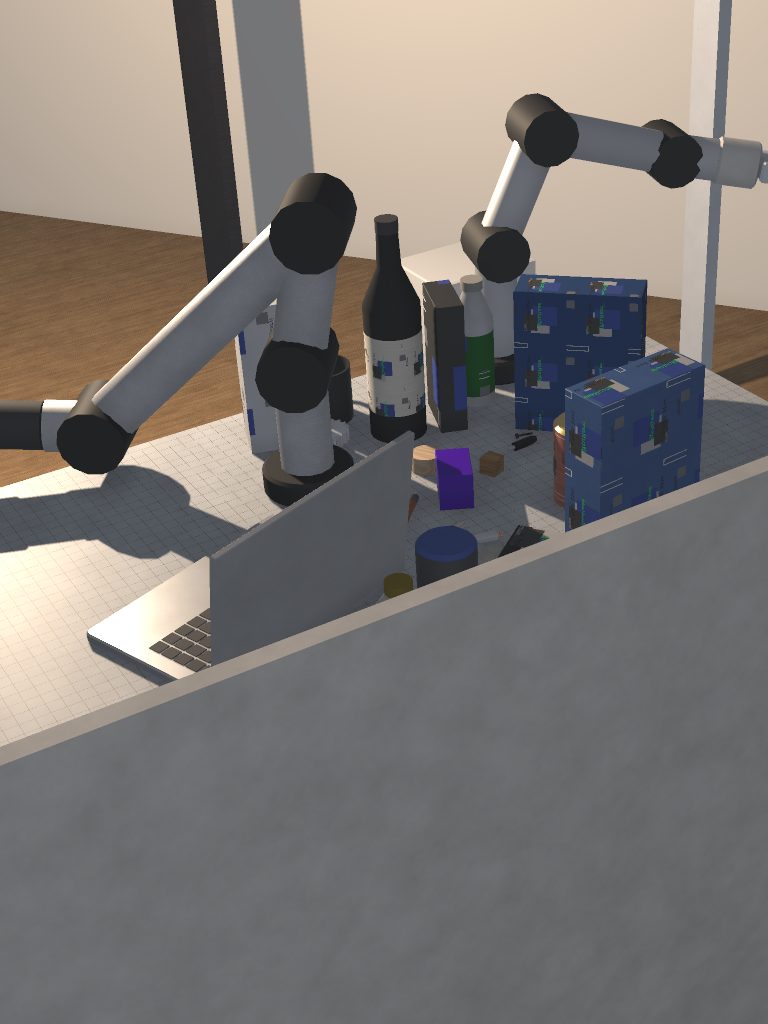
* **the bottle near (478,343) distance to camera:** 2.1 m
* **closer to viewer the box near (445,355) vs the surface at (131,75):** the box near (445,355)
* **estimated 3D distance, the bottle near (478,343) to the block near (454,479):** 0.3 m
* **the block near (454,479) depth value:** 1.9 m
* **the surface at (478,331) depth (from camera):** 2.1 m
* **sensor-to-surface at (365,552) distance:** 1.7 m
